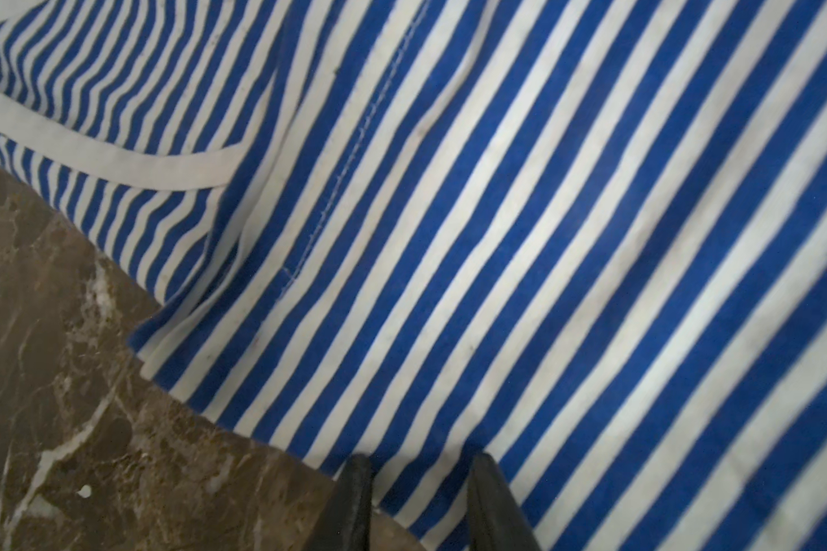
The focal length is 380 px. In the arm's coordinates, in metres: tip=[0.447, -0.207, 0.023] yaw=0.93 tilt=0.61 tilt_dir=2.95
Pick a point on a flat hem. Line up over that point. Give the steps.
Flat hem: pixel (410, 495)
Spot straight below the gripper: (426, 462)
Offset right in the picture ≈ -0.004 m
Offset up in the picture ≈ -0.009 m
Picture right, in the arm's axes = (cos(yaw), sin(yaw)) = (cos(0.93), sin(0.93)) = (0.598, 0.802)
Picture up, in the arm's axes = (-sin(yaw), cos(yaw)) = (-0.802, 0.598)
Move = offset right × picture right + offset up × picture up = -0.004 × (0.598, 0.802) + (-0.009) × (-0.802, 0.598) = (0.005, -0.009) m
New position = tip + move = (0.447, -0.207) + (0.005, -0.009) = (0.452, -0.216) m
Length of the move = √(0.005² + (-0.009)²) = 0.010 m
Lined up before the move (within 0.02 m)? 0.010 < 0.02, so yes
